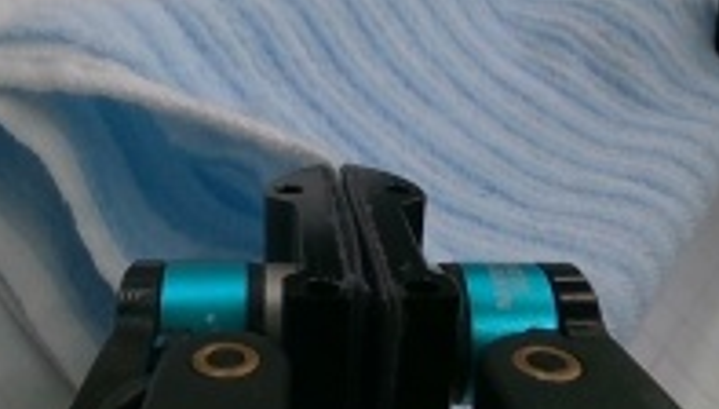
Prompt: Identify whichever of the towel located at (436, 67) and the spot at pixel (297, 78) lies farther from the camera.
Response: The towel located at (436, 67).

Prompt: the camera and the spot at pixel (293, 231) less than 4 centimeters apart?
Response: No.

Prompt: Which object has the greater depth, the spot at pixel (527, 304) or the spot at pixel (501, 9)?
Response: The spot at pixel (501, 9).

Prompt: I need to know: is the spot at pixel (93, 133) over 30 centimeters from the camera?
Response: No.

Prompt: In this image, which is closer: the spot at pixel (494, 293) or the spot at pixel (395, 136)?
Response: The spot at pixel (494, 293).

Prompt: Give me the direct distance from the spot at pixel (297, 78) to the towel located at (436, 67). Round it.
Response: 5 centimeters.

